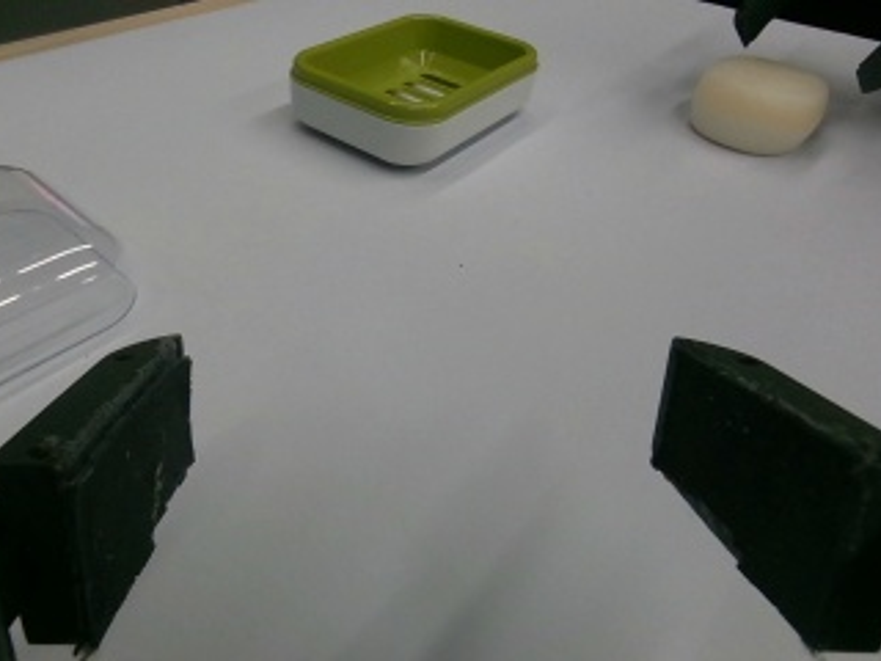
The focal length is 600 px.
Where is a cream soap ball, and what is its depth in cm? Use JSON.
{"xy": [758, 100], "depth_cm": 33.1}
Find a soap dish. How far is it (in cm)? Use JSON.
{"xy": [433, 64], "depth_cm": 37.6}
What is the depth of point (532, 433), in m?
0.196
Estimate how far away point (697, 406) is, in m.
0.088
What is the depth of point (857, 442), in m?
0.068
